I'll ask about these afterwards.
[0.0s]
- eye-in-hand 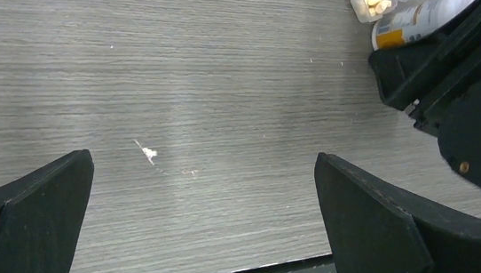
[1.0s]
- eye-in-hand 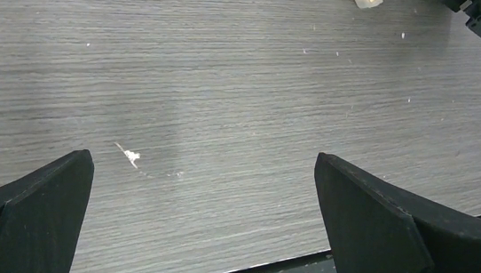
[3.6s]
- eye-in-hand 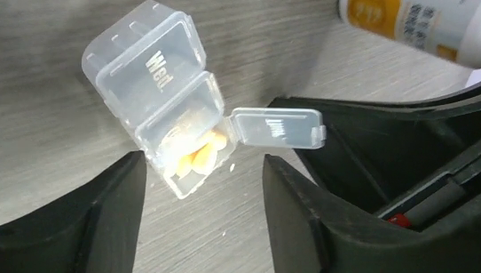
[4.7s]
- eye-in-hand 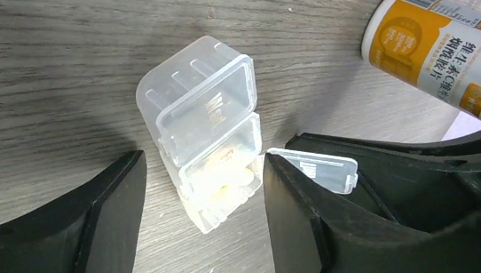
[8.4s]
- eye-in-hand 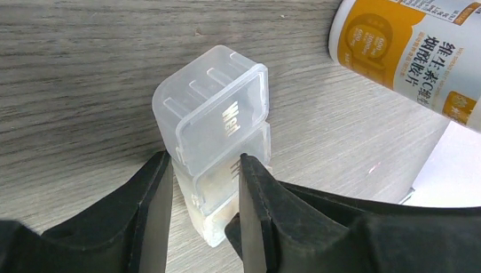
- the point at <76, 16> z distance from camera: 94 millimetres
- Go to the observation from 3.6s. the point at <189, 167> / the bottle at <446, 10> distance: 146 millimetres
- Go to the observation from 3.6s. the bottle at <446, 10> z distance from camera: 191 millimetres
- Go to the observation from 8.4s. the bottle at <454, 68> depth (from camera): 159 millimetres
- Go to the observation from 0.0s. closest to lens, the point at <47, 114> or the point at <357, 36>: the point at <47, 114>
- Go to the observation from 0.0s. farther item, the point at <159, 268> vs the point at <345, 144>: the point at <345, 144>
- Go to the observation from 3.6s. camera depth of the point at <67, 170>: 150 millimetres
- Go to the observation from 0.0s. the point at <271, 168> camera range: 331 millimetres
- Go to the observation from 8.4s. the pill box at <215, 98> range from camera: 118 millimetres
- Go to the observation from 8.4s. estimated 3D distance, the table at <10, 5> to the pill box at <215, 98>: 60 millimetres
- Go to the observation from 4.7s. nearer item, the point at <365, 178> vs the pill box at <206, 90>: the pill box at <206, 90>
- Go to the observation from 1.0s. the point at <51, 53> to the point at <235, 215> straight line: 182 millimetres
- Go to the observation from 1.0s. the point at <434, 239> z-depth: 78 millimetres
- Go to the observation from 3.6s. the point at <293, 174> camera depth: 119 millimetres
